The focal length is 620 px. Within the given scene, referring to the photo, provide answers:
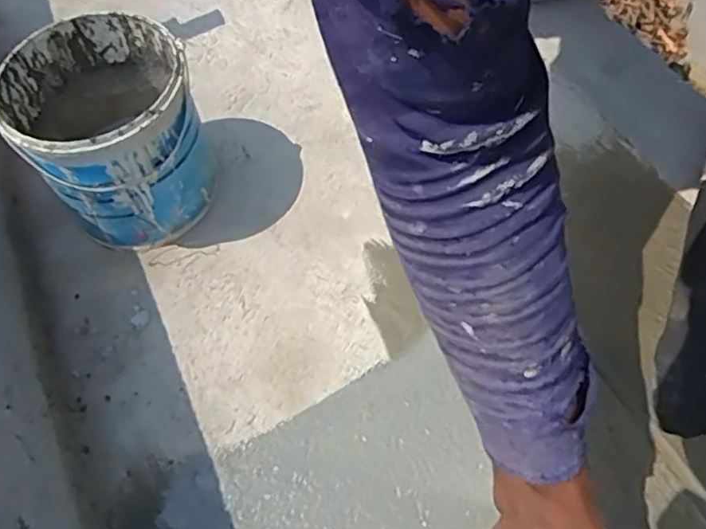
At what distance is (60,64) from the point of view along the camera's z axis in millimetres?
632

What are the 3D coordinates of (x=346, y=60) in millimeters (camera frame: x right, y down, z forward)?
(-3, -93, 276)

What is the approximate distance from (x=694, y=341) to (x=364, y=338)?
319mm

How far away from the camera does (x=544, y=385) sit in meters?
0.349

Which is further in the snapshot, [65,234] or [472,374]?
[65,234]

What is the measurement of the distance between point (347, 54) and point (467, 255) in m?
0.116

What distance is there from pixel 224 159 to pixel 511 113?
0.512 meters

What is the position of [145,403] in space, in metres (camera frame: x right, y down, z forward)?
(-0.202, 0.132, 0.613)

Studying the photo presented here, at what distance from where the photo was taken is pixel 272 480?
22.87 inches

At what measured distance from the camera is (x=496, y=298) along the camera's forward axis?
1.076 feet

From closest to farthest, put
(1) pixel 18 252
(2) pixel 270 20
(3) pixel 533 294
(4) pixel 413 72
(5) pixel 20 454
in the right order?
(4) pixel 413 72, (3) pixel 533 294, (5) pixel 20 454, (1) pixel 18 252, (2) pixel 270 20

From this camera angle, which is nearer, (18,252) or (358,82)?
(358,82)

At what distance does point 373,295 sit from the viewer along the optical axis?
663 mm

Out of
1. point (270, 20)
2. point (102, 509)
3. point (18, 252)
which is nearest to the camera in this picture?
point (102, 509)

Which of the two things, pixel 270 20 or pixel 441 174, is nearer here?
pixel 441 174

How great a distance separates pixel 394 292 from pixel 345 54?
40.7cm

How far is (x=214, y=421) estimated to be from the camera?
603 mm

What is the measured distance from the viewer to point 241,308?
2.158ft

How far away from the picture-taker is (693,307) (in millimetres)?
386

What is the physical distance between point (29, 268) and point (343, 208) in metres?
0.347

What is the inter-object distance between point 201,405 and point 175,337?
77 millimetres

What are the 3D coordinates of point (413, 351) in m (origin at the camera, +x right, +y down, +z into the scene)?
(0.059, 0.083, 0.631)

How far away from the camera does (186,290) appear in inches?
26.29
